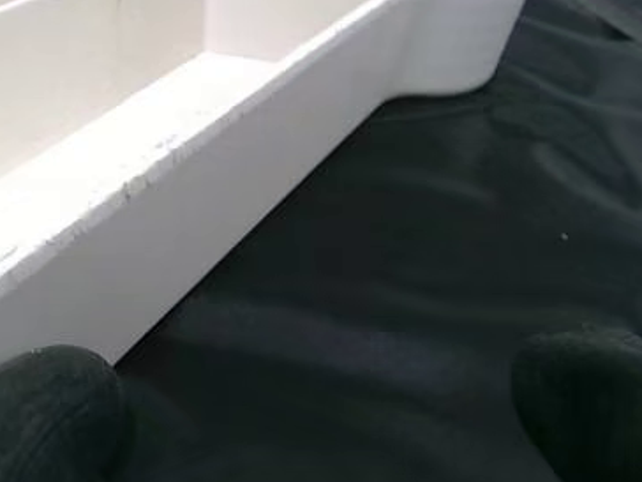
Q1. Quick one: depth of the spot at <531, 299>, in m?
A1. 0.170 meters

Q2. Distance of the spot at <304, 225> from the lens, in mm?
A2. 174 millimeters

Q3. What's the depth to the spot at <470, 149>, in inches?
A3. 8.8 inches

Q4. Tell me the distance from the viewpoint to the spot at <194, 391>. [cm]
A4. 12.5 centimeters

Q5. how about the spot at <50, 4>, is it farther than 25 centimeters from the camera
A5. No

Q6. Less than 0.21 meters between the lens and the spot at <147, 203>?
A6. Yes

